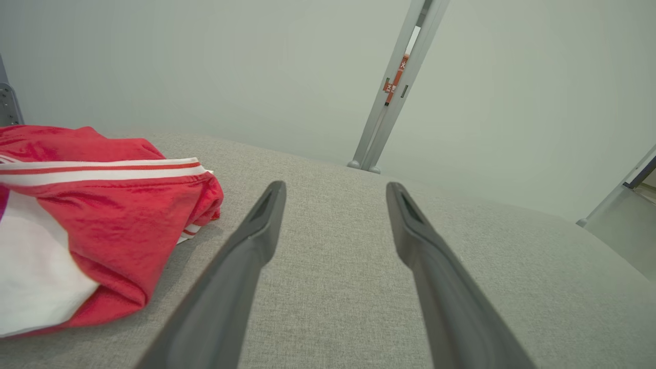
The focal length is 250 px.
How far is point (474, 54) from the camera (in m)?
0.63
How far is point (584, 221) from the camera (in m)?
0.94
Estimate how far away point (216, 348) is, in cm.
5.4
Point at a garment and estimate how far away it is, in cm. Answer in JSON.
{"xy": [99, 214], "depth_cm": 14.9}
